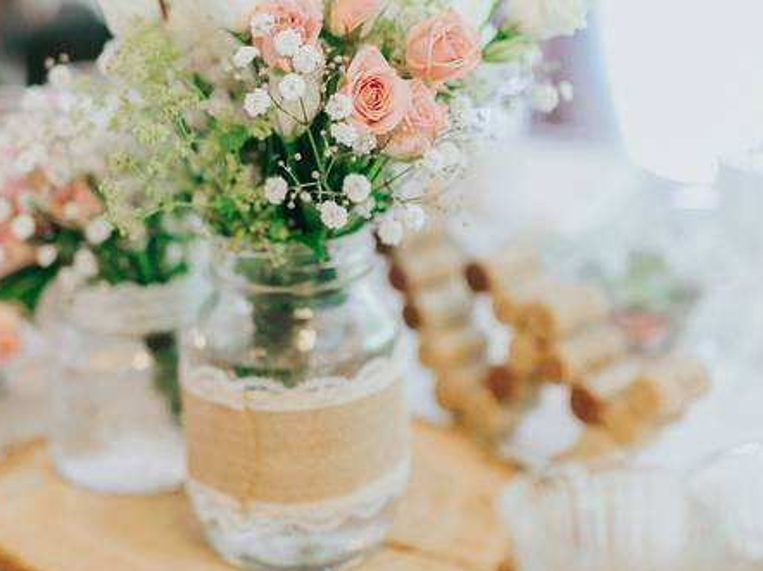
The vector from the spot at 681,207 to the floral centerpiece bouquet @ 306,166 has a length of 16.9 inches.
The camera sees the burlap ribbon on jar @ 294,440 at a depth of 38.9 inches.
The camera sees the floral centerpiece bouquet @ 306,166 at a depth of 38.1 inches.
The estimated depth of the spot at 681,207 from the camera is 53.2 inches.
